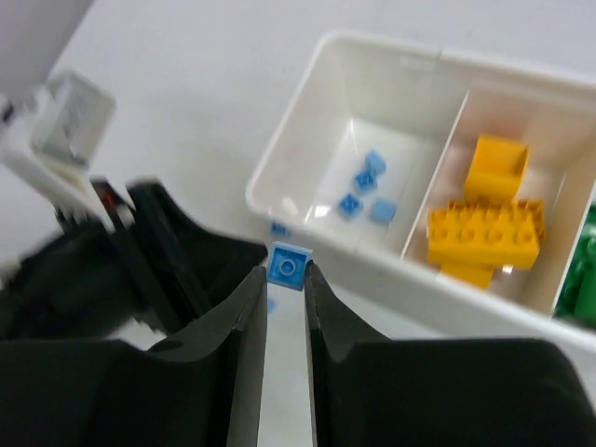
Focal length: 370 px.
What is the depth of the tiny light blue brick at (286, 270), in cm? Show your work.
Real size ≈ 1.6 cm
Opposite edges: (283, 286), (292, 246)
Apparent size = √((292 - 283)² + (286 - 246)²) = 41 px
Depth = focal length × real size / apparent size = 370 × 1.6 / 41 = 14.4 cm
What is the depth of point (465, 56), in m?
0.223
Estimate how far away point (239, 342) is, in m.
0.076
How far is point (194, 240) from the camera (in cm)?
22.4
